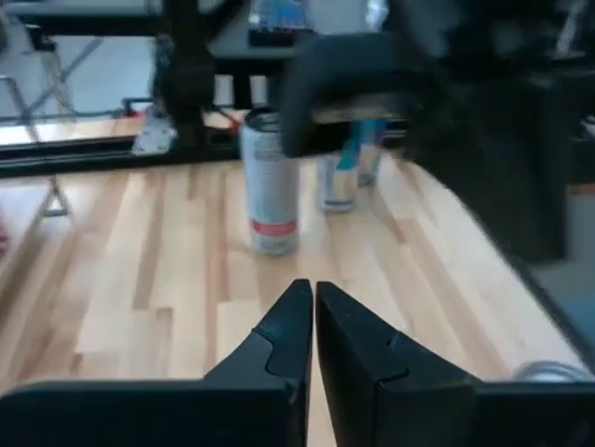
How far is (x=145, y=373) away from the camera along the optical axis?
34.2 centimetres

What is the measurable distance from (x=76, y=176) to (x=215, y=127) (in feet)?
0.759

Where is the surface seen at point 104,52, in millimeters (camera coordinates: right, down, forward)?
(-1709, -1511, 3457)

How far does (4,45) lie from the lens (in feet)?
12.245

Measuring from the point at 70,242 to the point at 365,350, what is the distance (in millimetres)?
494

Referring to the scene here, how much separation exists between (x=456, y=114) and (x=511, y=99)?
0.021m

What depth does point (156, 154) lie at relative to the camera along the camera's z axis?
1.952ft

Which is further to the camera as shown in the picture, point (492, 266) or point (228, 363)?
point (492, 266)

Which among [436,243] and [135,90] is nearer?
[436,243]

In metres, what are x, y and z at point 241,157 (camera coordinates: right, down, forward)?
(-0.088, -0.103, 0.621)

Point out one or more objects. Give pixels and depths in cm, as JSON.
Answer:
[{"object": "silver can", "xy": [272, 180], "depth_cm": 39.3}]

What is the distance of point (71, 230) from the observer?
48.6cm

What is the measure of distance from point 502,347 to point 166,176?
1.538 ft

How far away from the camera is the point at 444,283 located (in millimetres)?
429

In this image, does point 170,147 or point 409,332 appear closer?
point 409,332

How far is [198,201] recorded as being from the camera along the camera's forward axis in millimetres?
536

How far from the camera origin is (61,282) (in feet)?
1.378

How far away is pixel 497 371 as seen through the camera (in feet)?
1.150
